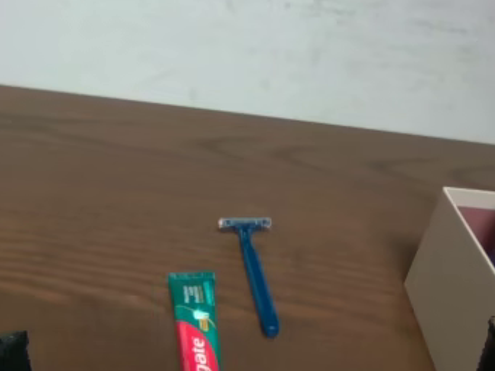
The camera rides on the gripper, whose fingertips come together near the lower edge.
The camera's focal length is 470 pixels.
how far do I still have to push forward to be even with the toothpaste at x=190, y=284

19.2 cm.

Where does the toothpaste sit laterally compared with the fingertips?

Left 3.9 cm.

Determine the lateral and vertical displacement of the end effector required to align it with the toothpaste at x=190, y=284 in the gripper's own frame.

Left 3.9 cm, then down 13.2 cm.

